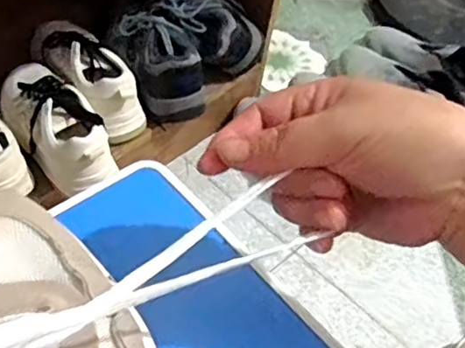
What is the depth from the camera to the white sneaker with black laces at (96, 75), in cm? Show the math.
Edges: (43, 24), (142, 132)
True size across the line of sight: about 21.4 cm
Apparent size = sqrt((142 - 43)^2 + (132 - 24)^2) = 147 px
Focal length: about 600 px
Depth = focal length * true size / apparent size = 600 * 21.4 / 147 = 87.3 cm
